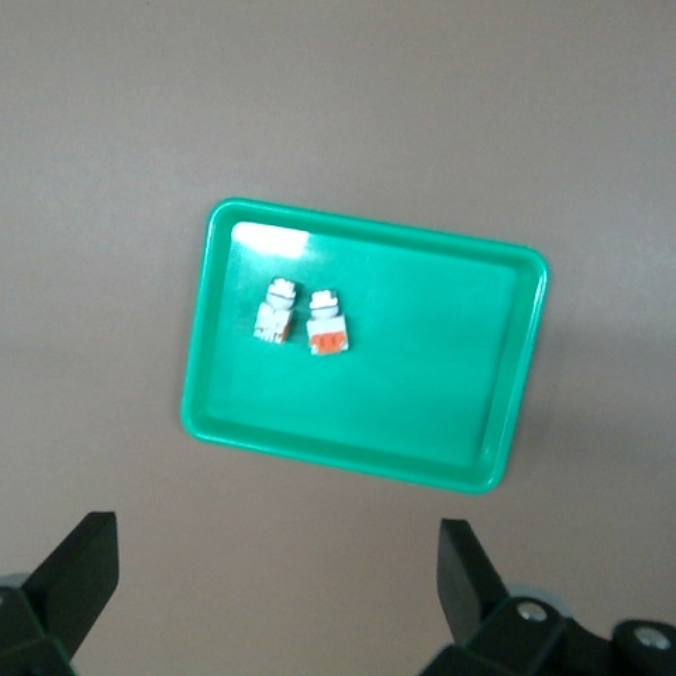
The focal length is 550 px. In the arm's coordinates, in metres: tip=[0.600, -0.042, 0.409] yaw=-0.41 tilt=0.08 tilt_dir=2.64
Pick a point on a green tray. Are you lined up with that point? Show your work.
Green tray: at (416, 407)
Going straight down, the gripper lands at: (333, 371)
Error right in the picture ≈ 0.085 m
Error up in the picture ≈ -0.039 m
Picture right, in the arm's axes = (cos(yaw), sin(yaw)) = (cos(-0.41), sin(-0.41)) = (0.917, -0.399)
Picture up, in the arm's axes = (-sin(yaw), cos(yaw)) = (0.399, 0.917)
Move = error right × picture right + error up × picture up = 0.085 × (0.917, -0.399) + (-0.039) × (0.399, 0.917) = (0.062, -0.070) m
Target = tip + move = (0.600, -0.042) + (0.062, -0.070) = (0.662, -0.112) m
Length of the move = √(0.062² + (-0.070)²) = 0.094 m
Lined up (within 0.02 m)? 0.094 ≥ 0.02, so no
